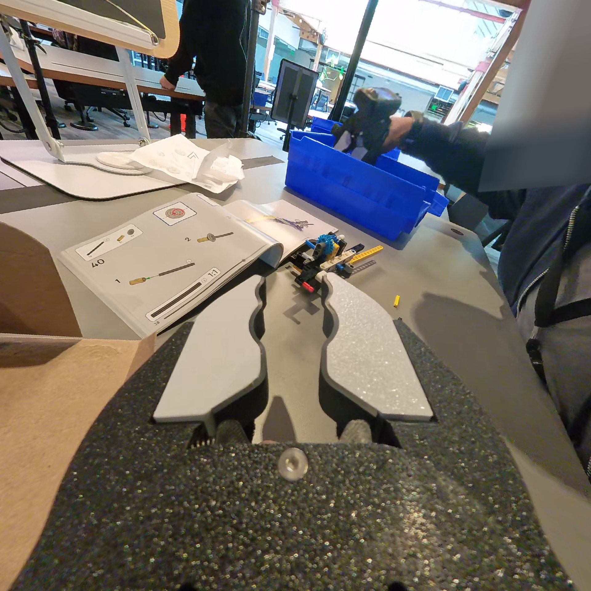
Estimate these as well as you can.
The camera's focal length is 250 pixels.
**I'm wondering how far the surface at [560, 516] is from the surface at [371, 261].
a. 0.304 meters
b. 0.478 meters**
a. 0.304 meters

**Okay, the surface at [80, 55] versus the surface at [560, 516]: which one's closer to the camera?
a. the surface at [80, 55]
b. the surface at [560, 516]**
b. the surface at [560, 516]

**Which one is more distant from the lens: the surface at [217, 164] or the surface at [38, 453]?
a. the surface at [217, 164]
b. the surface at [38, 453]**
a. the surface at [217, 164]

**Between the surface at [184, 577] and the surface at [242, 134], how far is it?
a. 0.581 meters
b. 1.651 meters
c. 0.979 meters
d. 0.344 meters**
c. 0.979 meters

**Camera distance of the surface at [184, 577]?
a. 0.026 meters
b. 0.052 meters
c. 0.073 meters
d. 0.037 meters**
d. 0.037 meters

